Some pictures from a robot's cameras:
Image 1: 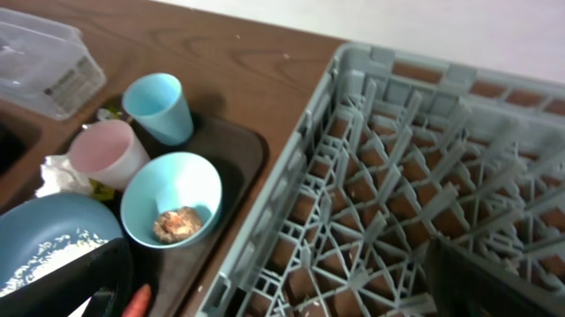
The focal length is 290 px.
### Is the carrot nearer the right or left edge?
Left.

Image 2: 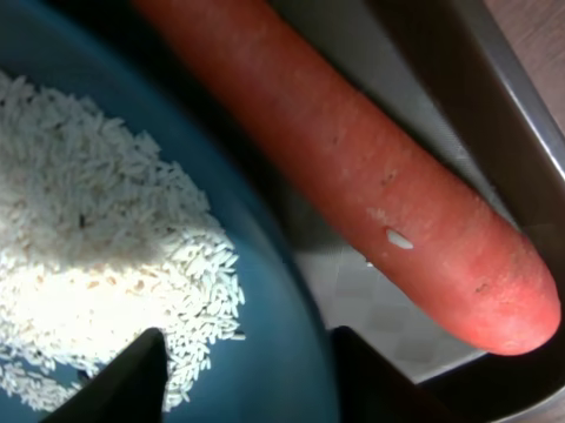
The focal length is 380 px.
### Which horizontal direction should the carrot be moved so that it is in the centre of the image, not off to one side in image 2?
Left.

